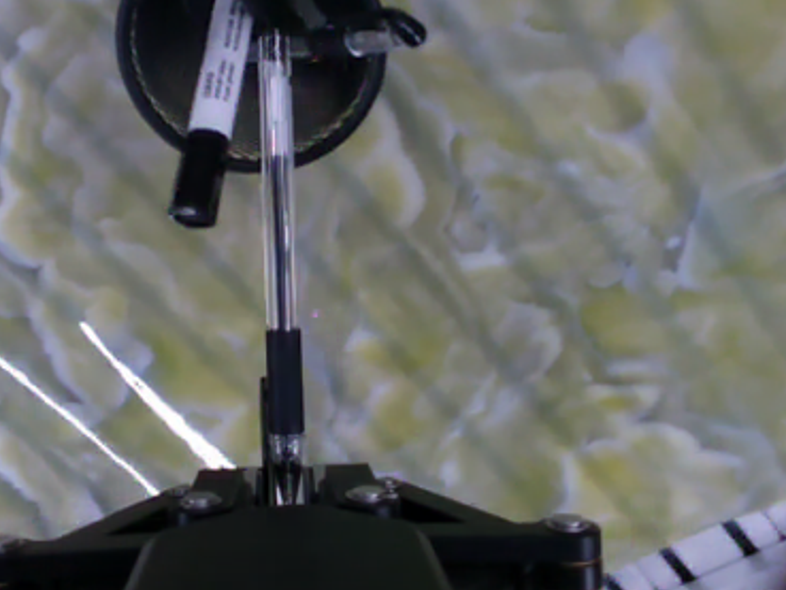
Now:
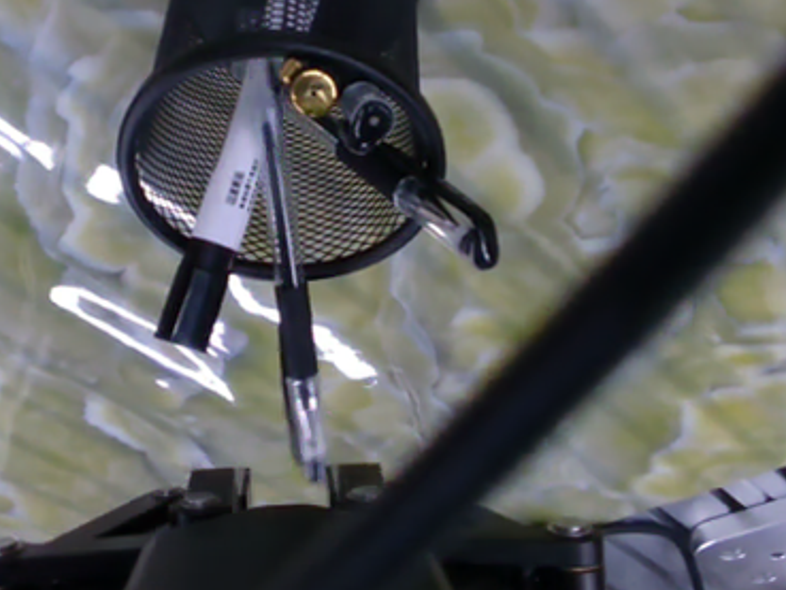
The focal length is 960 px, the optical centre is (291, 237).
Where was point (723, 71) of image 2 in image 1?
[565, 81]
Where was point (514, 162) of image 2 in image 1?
[397, 164]
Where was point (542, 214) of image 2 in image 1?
[423, 222]
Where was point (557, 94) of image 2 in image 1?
[431, 93]
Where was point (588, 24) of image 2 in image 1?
[455, 25]
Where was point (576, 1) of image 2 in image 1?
[444, 2]
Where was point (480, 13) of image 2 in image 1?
hidden
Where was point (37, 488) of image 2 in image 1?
out of view
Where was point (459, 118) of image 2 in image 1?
hidden
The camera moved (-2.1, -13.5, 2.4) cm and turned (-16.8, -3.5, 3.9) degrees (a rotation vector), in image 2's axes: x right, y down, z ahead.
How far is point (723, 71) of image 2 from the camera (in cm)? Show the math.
Same point in image 1: (565, 81)
Lens distortion: small
Corrected for the turn = (565, 81) rotated by (16.8, 3.5, -3.9) degrees = (639, -262)
Disparity in y = -262 - 71 = -333 px
Pixels from centre = -262 - 237 = -499 px
Depth = (focal length * move down - pixels from centre * move ahead) / disparity = (960 * (-13.5) - (-499) * 2.4) / (-333) = (-12960 - (-1197.6)) / (-333) = -11762.4 / (-333) = 35.3 cm
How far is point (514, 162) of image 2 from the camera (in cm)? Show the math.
Same point in image 1: (397, 164)
Lens distortion: small
Corrected for the turn = (397, 164) rotated by (16.8, 3.5, -3.9) degrees = (451, -146)
Disparity in y = -146 - 162 = -308 px
Pixels from centre = -146 - 237 = -383 px
Depth = (focal length * move down - pixels from centre * move ahead) / disparity = (960 * (-13.5) - (-383) * 2.4) / (-308) = (-12960 - (-919.2)) / (-308) = -12040.8 / (-308) = 39.1 cm
